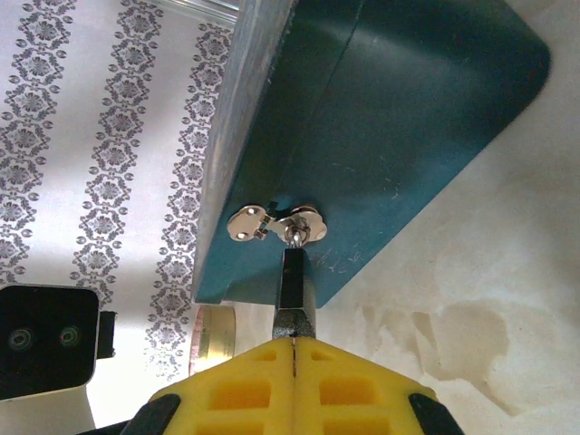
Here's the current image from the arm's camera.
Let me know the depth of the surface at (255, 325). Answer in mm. 344 mm
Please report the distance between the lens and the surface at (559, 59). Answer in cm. 9.6 cm
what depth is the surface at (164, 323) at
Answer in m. 0.637 m
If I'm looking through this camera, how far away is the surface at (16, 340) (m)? 0.137 m
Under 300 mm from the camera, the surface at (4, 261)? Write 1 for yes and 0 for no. 0
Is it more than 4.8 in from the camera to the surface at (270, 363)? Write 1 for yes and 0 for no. 0
